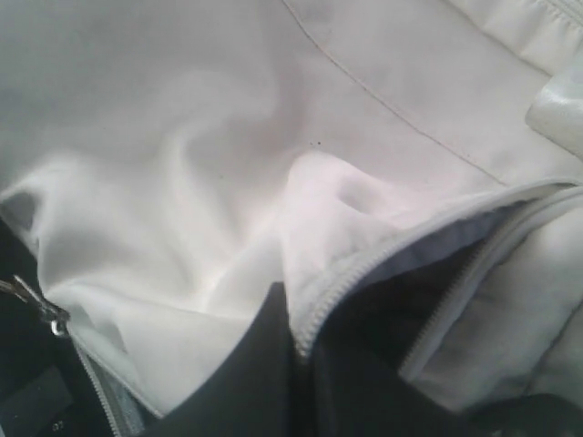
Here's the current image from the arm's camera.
Tell me the distance between pixel <426, 102> and pixel <425, 128>. I need it in centimetres. 1.7 cm
Tell me the distance between pixel <519, 68> and pixel <373, 65>. I need it in centimetres. 8.8 cm
Tell me the distance between pixel <56, 86> and pixel <36, 75>. I need it in centimetres. 1.3 cm
How far away does pixel <73, 73> sit from the point where this was shot (centimetres)? 29.6 cm
Can you tell how far pixel <425, 128> is from the camera (centimetres)? 28.1 cm
From the camera, how far is pixel <373, 65> (centimetres)? 29.6 cm
